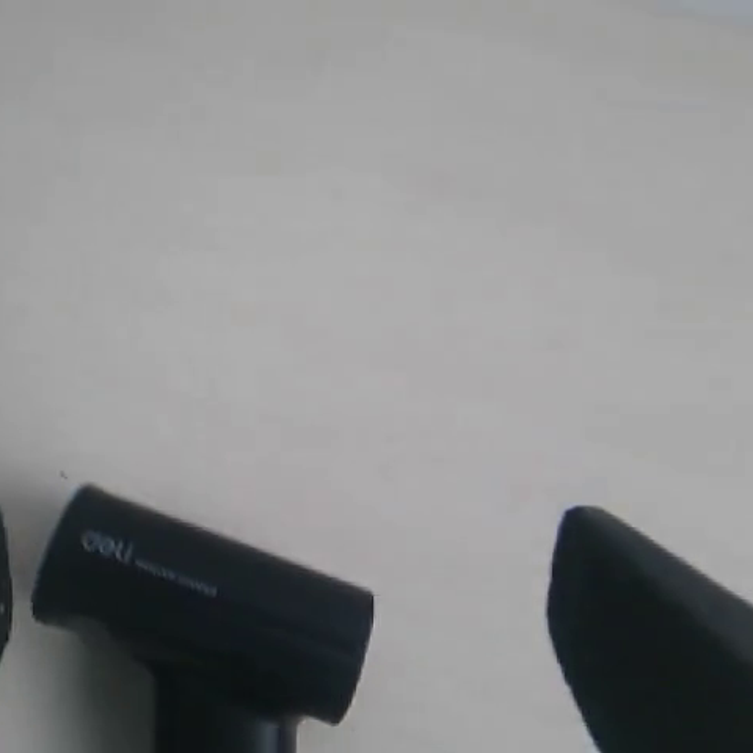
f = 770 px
[INFO] measured fingertip distance to the barcode scanner at pixel (x=251, y=639): 10 centimetres.
